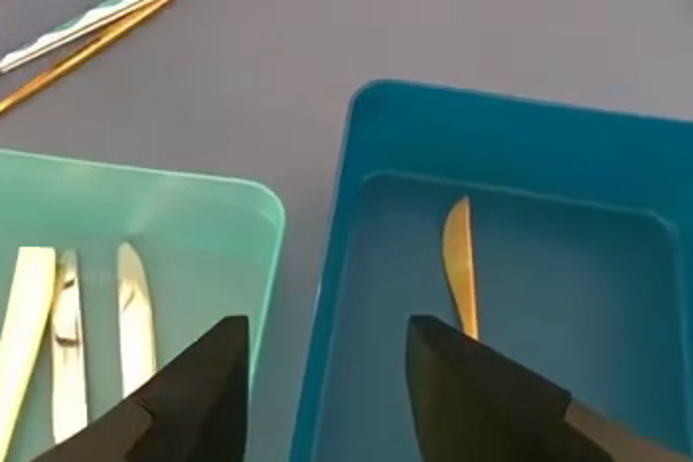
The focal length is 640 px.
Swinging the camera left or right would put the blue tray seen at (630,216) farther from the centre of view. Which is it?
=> Left
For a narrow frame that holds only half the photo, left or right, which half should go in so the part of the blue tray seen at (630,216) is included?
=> Right
